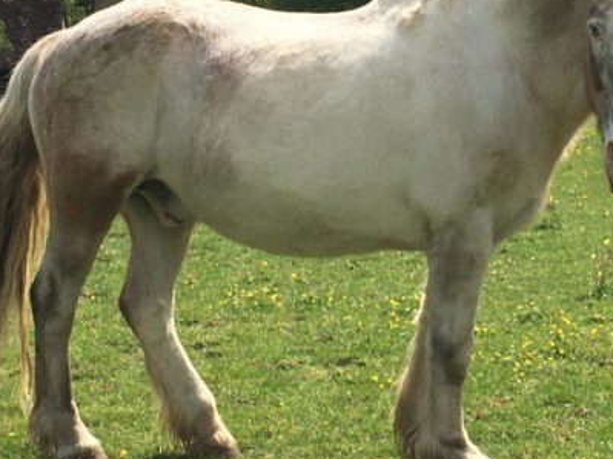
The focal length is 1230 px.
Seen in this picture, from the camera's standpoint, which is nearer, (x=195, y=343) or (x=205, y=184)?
(x=205, y=184)

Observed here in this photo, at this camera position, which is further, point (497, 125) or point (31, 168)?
point (31, 168)

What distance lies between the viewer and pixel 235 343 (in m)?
9.06

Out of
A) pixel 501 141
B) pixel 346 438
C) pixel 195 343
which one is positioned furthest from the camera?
pixel 195 343

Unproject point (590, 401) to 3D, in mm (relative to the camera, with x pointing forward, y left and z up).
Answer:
(7189, -1672, -1015)

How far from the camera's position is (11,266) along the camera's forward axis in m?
6.79

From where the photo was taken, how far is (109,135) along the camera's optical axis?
631 cm

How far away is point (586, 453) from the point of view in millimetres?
6272

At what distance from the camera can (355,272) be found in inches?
463

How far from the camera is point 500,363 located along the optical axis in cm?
810

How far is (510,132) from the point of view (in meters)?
5.77

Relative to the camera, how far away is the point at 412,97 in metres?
5.88

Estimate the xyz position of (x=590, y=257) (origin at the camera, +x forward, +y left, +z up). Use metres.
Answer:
(11.99, -2.81, -0.28)

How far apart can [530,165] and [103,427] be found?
292cm

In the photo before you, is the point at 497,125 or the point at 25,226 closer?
the point at 497,125

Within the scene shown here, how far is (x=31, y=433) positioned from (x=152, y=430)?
743 millimetres

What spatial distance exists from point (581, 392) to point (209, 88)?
2948 millimetres

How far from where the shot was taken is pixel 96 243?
21.4ft

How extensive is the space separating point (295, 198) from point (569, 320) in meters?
3.90

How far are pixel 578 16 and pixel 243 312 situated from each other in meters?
5.04

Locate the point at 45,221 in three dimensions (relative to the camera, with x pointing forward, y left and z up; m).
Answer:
(7.02, 1.45, 0.05)

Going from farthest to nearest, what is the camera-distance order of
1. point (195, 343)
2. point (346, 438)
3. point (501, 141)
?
point (195, 343), point (346, 438), point (501, 141)

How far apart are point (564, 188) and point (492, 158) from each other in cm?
1225
